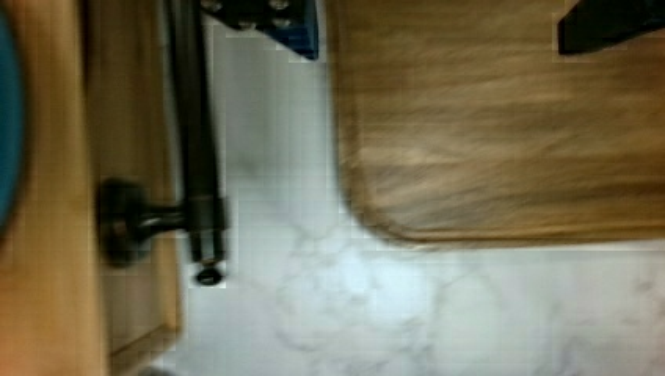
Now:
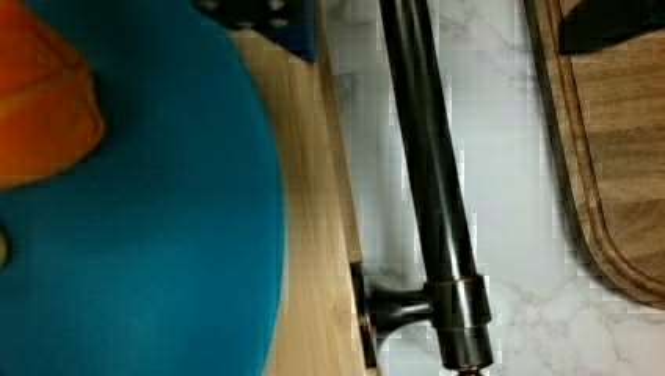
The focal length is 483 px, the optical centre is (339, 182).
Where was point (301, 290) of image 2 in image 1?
[56, 184]
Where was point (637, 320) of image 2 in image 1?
[390, 256]
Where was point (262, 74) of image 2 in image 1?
[42, 25]
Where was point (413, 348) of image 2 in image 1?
hidden
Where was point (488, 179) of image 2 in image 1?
[286, 140]
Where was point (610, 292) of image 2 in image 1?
[370, 233]
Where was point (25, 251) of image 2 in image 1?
out of view
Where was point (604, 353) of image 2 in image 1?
[361, 280]
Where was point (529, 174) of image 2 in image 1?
[318, 138]
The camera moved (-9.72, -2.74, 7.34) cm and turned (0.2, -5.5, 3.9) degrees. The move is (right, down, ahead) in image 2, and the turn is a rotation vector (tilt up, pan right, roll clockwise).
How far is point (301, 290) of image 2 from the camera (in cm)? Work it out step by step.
In image 1: (56, 184)
Lens distortion: small
With the camera's turn undone = (56, 184) rotated by (-0.2, 5.5, -3.9) degrees = (116, 202)
Parallax in x = 116 - 301 = -185 px
Pixels from centre = 116 - 339 = -223 px
Depth = (focal length * move right - pixels from centre * move ahead) / parallax = (483 * (-9.72) - (-223) * 7.34) / (-185) = (-4694.76 - (-1636.82)) / (-185) = -3057.94 / (-185) = 16.5 cm
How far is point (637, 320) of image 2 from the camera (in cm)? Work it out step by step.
In image 1: (390, 256)
Lens distortion: small
With the camera's turn undone = (390, 256) rotated by (-0.2, 5.5, -3.9) degrees = (443, 254)
Parallax in x = 443 - 637 = -194 px
Pixels from centre = 443 - 339 = 104 px
Depth = (focal length * move right - pixels from centre * move ahead) / parallax = (483 * (-9.72) - 104 * 7.34) / (-194) = (-4694.76 - 763.36) / (-194) = -5458.12 / (-194) = 28.1 cm
